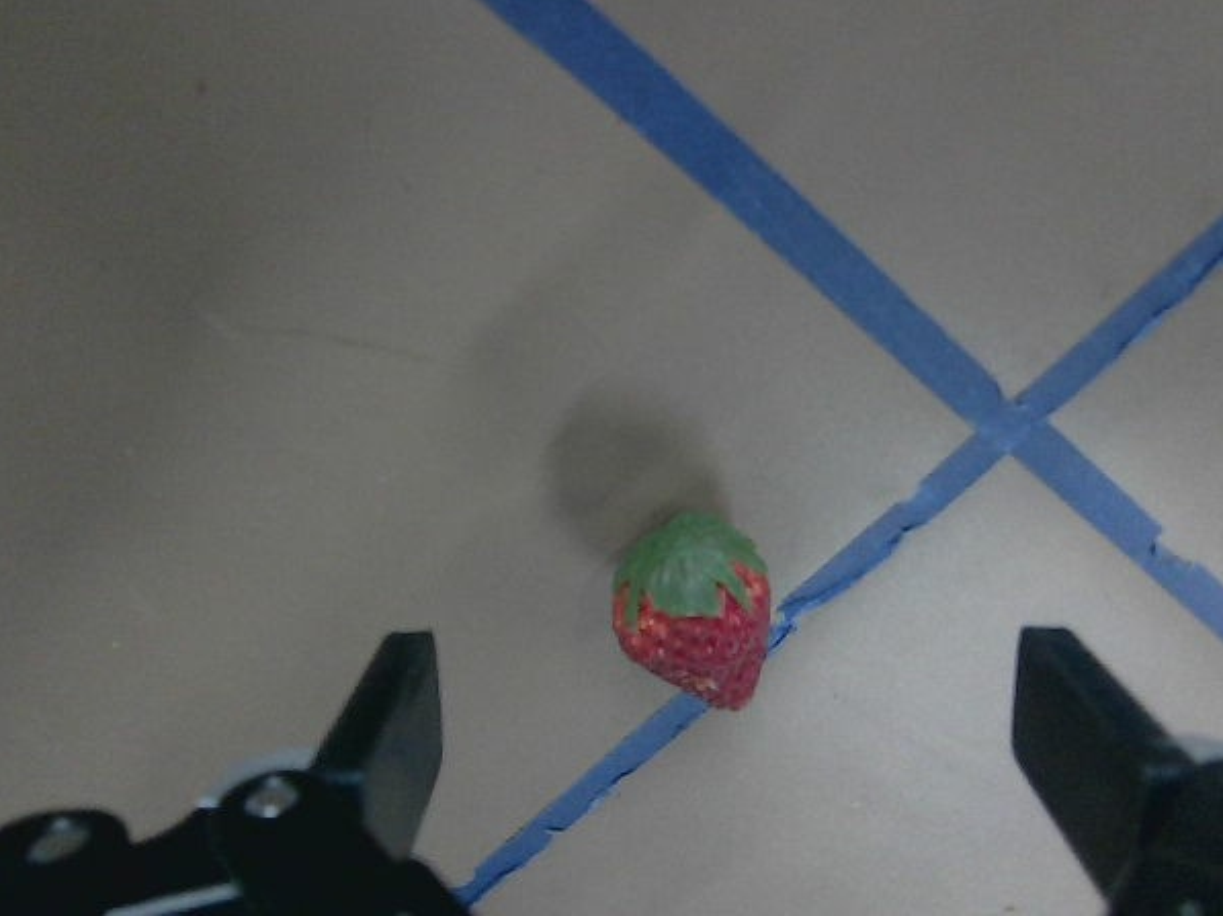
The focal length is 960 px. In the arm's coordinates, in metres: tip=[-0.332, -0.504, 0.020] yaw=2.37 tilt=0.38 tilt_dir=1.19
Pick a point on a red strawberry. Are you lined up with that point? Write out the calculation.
Red strawberry: pixel (689, 587)
Where the gripper would land: (705, 591)
Gap right in the picture ≈ -0.004 m
Gap up in the picture ≈ 0.001 m
Picture right, in the arm's axes = (cos(yaw), sin(yaw)) = (cos(2.37), sin(2.37)) = (-0.717, 0.697)
Picture up, in the arm's axes = (-sin(yaw), cos(yaw)) = (-0.697, -0.717)
Move = gap right × picture right + gap up × picture up = -0.004 × (-0.717, 0.697) + 0.001 × (-0.697, -0.717) = (0.002, -0.004) m
Target = tip + move = (-0.332, -0.504) + (0.002, -0.004) = (-0.330, -0.508) m
Distance to move = √(0.002² + (-0.004)²) = 0.004 m
Lined up (within 0.02 m)? 0.004 < 0.02, so yes
